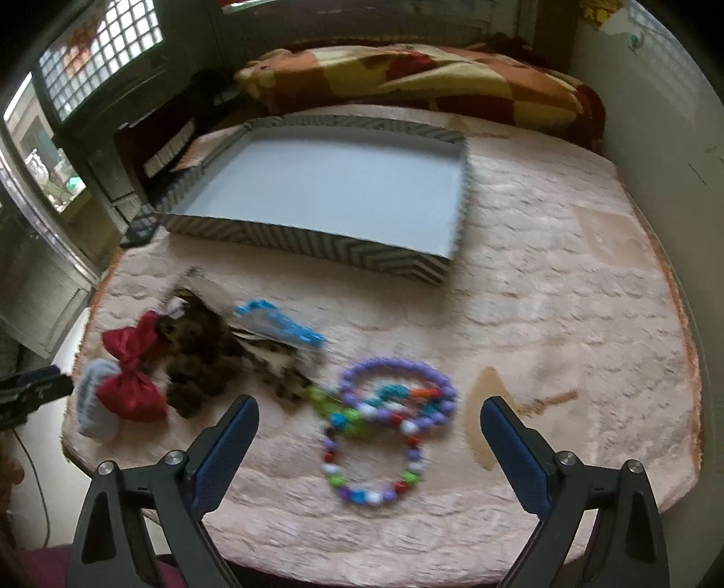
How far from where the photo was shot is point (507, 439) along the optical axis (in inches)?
3.23

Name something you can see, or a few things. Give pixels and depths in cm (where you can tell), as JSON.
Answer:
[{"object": "red bow", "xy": [131, 375], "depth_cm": 16.8}, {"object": "patterned blanket", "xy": [407, 76]}, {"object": "leopard scrunchie", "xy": [203, 357], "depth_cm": 17.5}, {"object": "blue bead strand", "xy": [281, 324]}, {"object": "striped tray", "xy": [316, 246], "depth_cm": 21.6}]

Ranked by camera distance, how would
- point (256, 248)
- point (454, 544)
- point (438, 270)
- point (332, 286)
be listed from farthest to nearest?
point (256, 248) → point (332, 286) → point (438, 270) → point (454, 544)

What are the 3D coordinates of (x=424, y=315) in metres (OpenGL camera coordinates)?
(0.044, 0.003, -0.206)

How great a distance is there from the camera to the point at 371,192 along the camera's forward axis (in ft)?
0.886

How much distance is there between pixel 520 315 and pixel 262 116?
0.571 m

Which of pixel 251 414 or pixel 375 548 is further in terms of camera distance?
pixel 375 548

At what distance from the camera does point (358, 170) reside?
0.289 meters

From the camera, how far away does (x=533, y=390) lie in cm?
17.5

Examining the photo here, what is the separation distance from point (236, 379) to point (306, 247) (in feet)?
0.387

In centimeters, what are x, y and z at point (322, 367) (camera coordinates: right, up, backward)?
(-2.9, -3.4, -19.1)

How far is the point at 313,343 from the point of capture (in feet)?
0.612

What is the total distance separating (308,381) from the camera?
0.178 m

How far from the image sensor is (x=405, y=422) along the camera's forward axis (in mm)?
164

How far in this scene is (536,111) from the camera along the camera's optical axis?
290mm

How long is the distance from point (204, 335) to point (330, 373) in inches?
3.69

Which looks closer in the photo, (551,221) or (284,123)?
(551,221)

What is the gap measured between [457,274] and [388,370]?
3.96 inches
